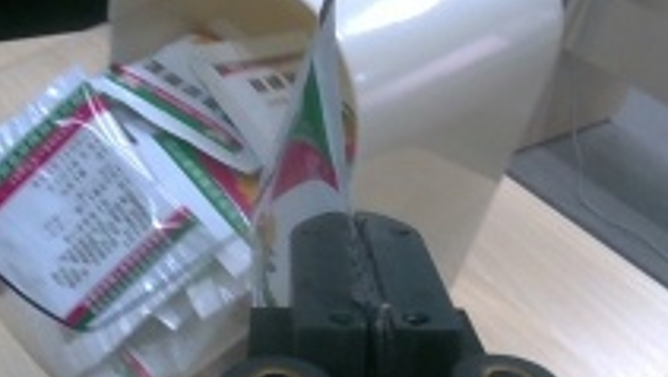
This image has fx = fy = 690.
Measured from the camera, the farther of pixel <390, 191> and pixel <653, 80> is pixel <653, 80>.
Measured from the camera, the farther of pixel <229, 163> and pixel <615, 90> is pixel <615, 90>.
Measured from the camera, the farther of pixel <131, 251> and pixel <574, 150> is pixel <574, 150>.
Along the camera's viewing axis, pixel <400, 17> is 22.6 centimeters out.
